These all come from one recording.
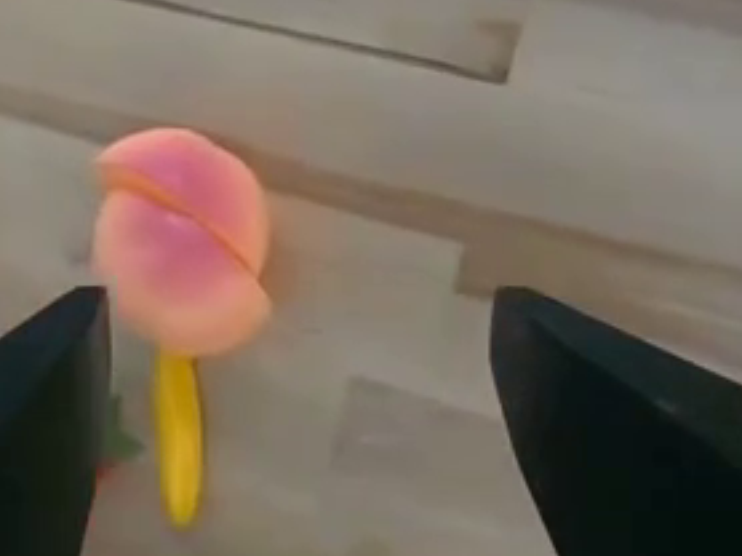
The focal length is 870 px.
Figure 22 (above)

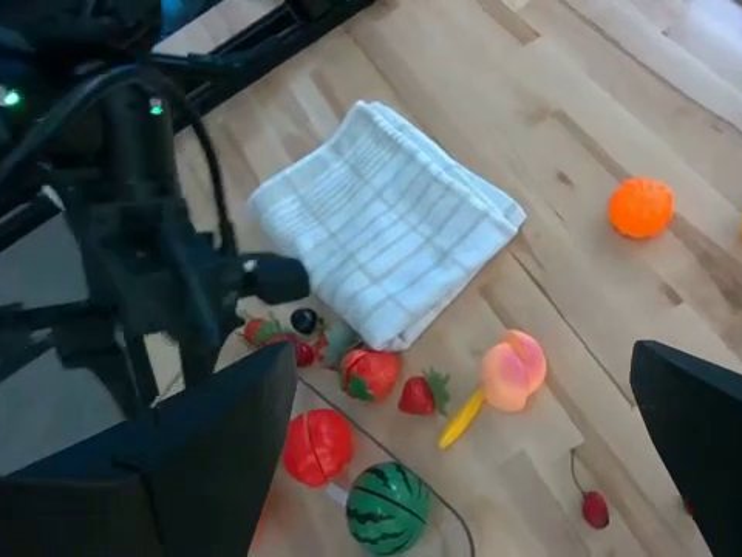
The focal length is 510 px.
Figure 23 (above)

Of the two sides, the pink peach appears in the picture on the right.
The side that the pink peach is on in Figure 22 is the left.
